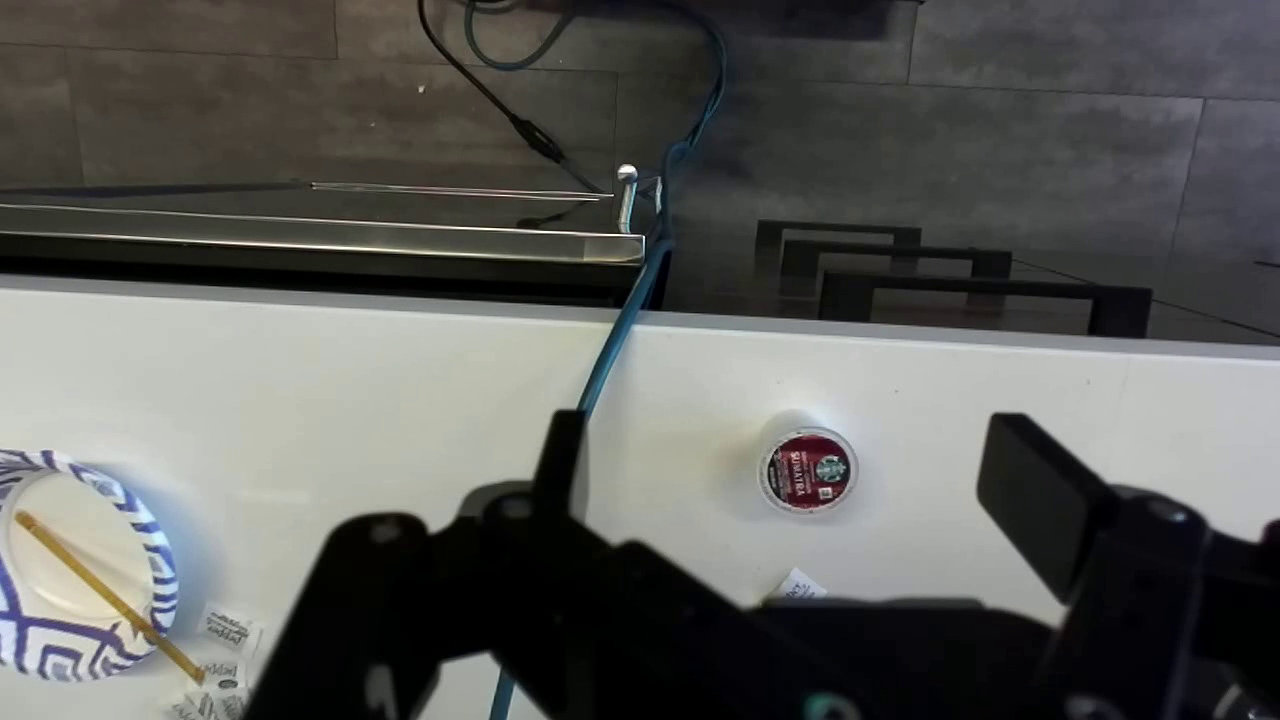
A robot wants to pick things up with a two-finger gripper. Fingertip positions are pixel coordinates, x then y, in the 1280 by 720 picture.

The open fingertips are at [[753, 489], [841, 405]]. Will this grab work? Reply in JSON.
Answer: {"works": true}

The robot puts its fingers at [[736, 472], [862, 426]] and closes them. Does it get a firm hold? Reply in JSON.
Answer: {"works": true}

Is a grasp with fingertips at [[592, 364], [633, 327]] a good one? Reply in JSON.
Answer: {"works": false, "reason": "too_narrow"}

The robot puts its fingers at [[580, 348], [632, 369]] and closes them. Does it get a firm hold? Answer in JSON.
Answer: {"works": true}

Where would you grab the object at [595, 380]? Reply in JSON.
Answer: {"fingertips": [[587, 333], [637, 358]]}

